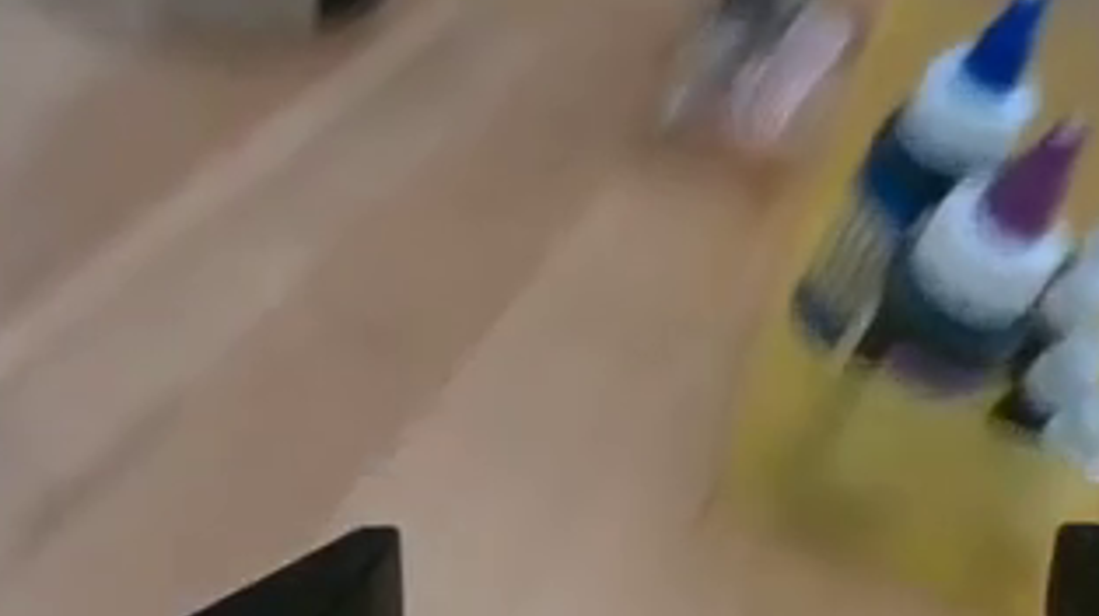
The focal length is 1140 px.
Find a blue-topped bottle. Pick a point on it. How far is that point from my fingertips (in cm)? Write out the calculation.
Where the fingertips would meet: pixel (735, 587), depth ≈ 11.0 cm
Blue-topped bottle: pixel (950, 134), depth ≈ 26.3 cm
Forward = object depth - fingertip depth = 26.3 - 11.0 = 15.3 cm
Right of the fingertips ≈ 6.4 cm
Down from the fingertips ≈ -7.8 cm
Straight-line distance = √(forward² + right² + down²) = √(15.3² + 6.4² + (-7.8)²) = 18.3 cm
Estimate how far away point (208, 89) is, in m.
0.328
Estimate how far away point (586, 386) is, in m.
0.299
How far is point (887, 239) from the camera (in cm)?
26.2
